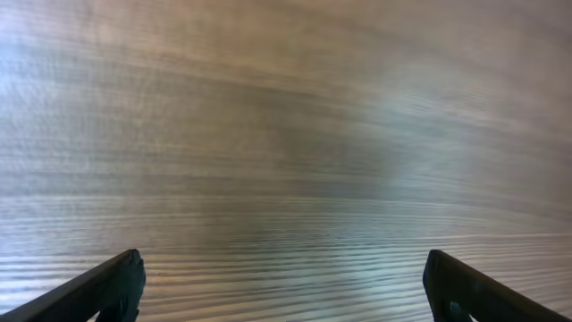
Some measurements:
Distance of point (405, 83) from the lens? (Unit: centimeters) Its depth is about 25 centimeters.
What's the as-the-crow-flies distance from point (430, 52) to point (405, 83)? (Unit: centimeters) About 4 centimeters, straight-line.
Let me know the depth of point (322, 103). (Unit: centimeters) Close to 22 centimeters.
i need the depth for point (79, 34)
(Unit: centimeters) Looks like 16 centimeters.
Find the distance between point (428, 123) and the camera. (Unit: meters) Somewhere near 0.26 meters.
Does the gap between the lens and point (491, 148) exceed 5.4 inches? yes
